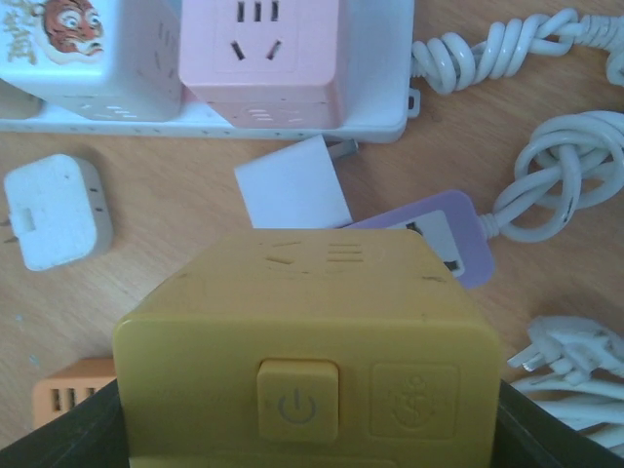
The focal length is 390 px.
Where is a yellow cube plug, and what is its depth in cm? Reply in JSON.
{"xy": [307, 331], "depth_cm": 5.5}
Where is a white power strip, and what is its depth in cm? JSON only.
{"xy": [390, 68], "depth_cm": 18.8}
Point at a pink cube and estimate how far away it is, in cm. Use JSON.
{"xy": [261, 54], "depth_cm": 13.7}
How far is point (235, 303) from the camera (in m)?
0.061
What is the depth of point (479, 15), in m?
0.212
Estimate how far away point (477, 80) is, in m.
0.194
